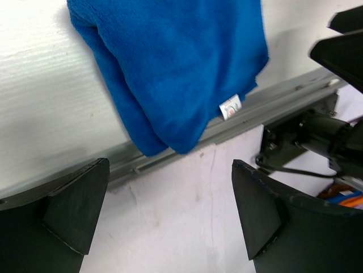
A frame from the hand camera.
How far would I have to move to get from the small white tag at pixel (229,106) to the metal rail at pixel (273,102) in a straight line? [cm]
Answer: 12.9cm
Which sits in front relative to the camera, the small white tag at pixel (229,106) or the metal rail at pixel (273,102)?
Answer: the small white tag
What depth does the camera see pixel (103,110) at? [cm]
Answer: 18.9cm
